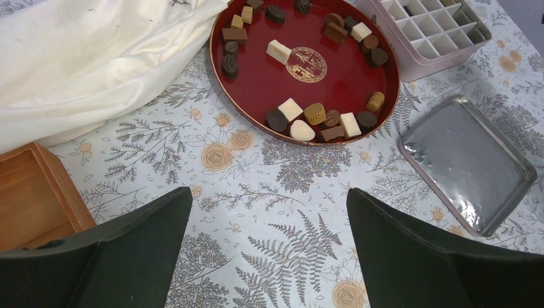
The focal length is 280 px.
(1) Are my finger tips less than 20 cm off from the red plate near (344, 80)? (yes/no)
Solution: No.
(2) what's the side-to-side gap from the fingers to the cream cloth near (95, 54)
In cm, please.
Solution: It's 22 cm to the left.
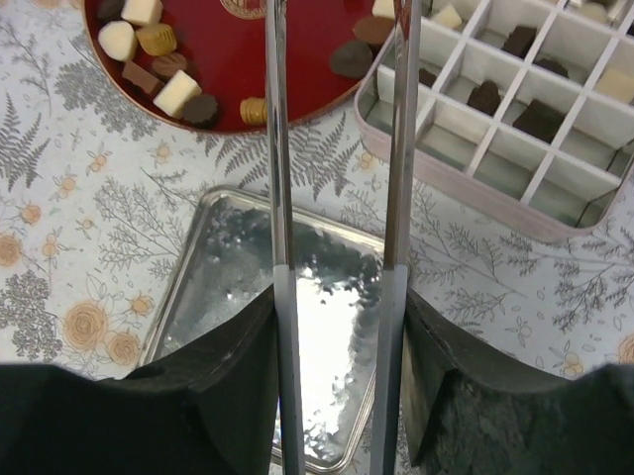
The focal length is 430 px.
(3) Are my finger tips less than 10 cm off from the chocolate near (352, 59)? (yes/no)
Solution: No.
(4) what's the side-to-side gap from the fingers to the red plate near (220, 35)
In cm, please.
Solution: It's 11 cm to the left.
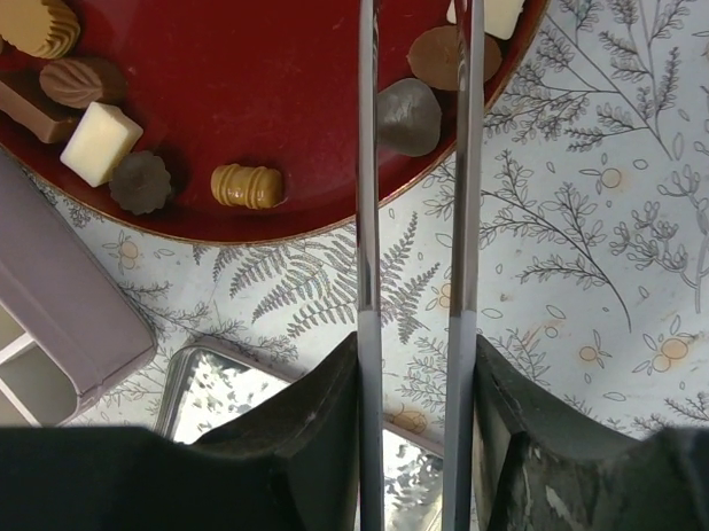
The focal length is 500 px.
(5) Are my finger tips less than 27 cm off from the red plate near (241, 73)? (yes/no)
Solution: Yes.
(6) what's the side-to-side gap from the fingers to the chocolate near (15, 94)
In cm, please.
Solution: It's 19 cm to the left.
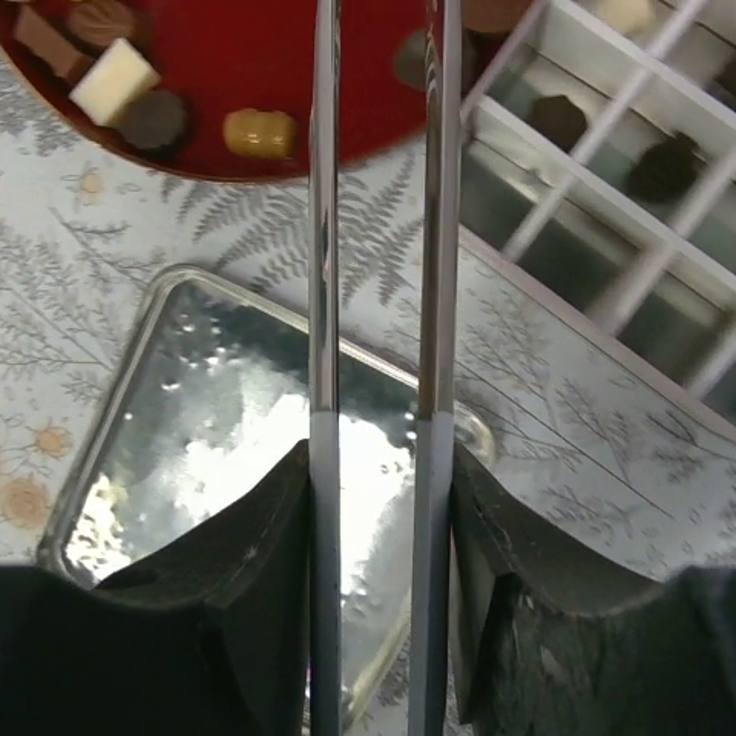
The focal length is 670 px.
(7) Are my finger tips less than 50 cm off from the red plate near (232, 49)? (yes/no)
Solution: Yes.
